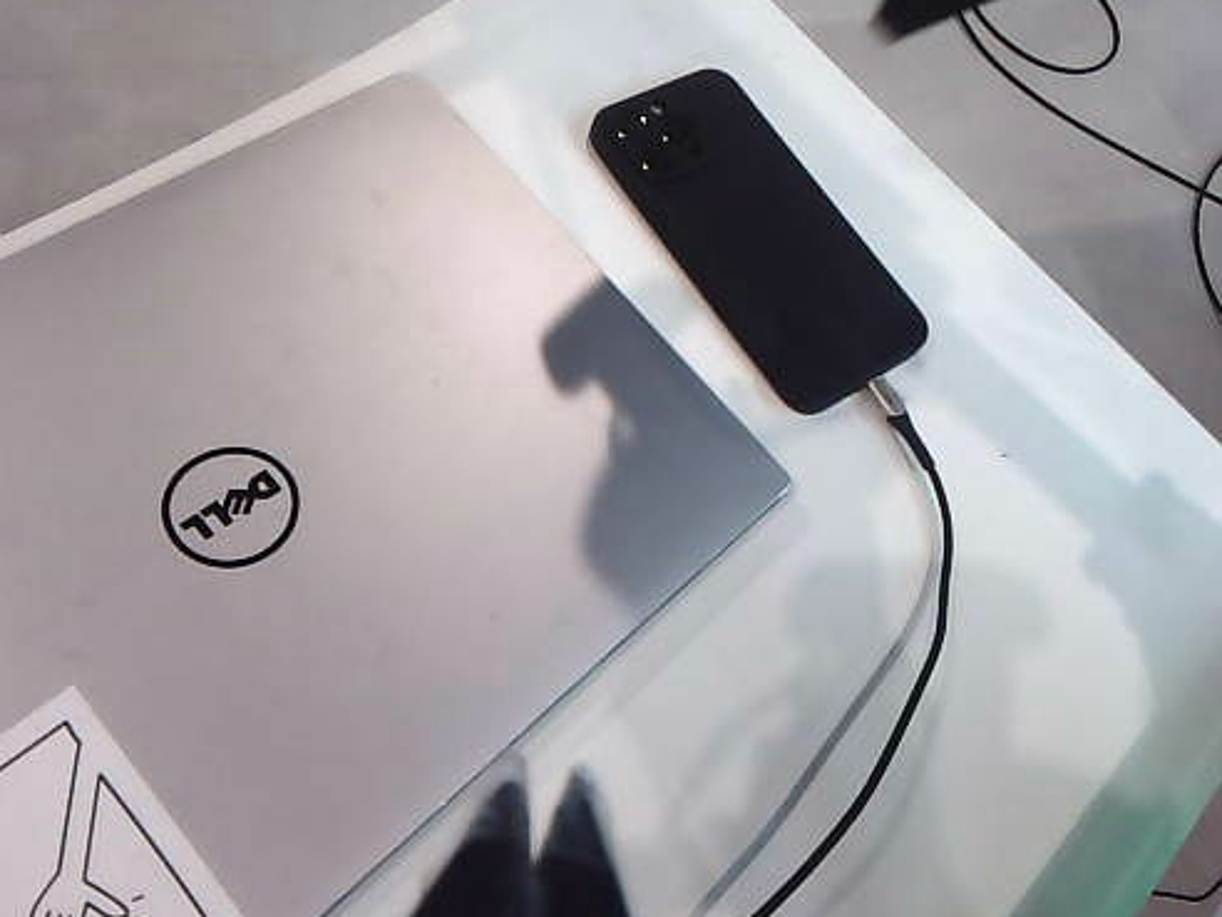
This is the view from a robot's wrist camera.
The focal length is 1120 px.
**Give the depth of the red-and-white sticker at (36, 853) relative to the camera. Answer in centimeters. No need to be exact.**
30 cm

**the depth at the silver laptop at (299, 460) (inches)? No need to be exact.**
15 in

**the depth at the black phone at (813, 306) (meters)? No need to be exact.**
0.47 m

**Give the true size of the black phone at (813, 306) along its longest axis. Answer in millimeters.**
160 mm

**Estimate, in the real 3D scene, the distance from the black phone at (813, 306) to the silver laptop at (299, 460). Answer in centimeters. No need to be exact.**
22 cm

